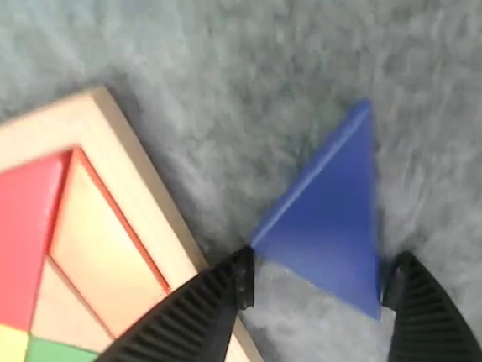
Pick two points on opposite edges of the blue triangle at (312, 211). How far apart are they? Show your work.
Actual size ≈ 3.2 cm
Edge pixels: (268, 213), (374, 209)
Size in pixels = √((374 - 268)² + (213 - 209)²) = 106 px
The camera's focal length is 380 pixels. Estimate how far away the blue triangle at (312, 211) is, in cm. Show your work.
Distance = focal length × actual size / size in pixels = 380 × 3.2 / 106 = 11.5 cm
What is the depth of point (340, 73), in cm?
9.5
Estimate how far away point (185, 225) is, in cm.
12.6
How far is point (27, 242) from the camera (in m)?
0.128
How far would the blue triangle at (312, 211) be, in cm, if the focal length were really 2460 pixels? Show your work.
Distance = focal length × actual size / size in pixels = 2460 × 3.2 / 106 = 74.3 cm
